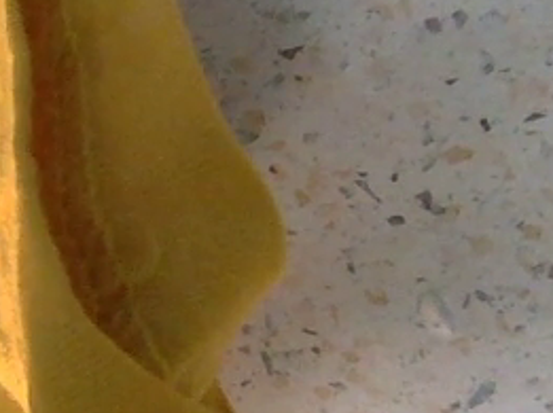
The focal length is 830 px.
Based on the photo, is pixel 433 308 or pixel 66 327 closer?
pixel 66 327

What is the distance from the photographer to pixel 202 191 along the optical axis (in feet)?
0.351

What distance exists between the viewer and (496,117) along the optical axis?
0.114m

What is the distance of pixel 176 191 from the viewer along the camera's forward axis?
106 mm

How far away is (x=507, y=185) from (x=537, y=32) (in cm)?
1.9

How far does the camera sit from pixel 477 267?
0.116 meters

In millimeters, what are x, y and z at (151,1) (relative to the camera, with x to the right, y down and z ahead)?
(-17, -27, 109)

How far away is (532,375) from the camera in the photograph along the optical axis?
0.117m

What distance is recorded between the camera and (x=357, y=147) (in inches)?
4.62

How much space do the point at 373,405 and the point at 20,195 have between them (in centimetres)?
5.8

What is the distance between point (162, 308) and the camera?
0.101 metres

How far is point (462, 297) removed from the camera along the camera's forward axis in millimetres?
117

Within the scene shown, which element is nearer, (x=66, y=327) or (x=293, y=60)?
(x=66, y=327)

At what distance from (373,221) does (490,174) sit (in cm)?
1.6

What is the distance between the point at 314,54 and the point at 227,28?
0.013 meters

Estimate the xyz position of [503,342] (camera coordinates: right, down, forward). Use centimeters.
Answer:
(3.0, 1.8, 11.7)

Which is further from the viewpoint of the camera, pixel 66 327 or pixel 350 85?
pixel 350 85

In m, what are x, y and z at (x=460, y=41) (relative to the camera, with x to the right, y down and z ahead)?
(0.023, -0.021, 0.113)

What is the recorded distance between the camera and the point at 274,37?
11.7 cm

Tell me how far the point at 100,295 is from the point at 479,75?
0.056m
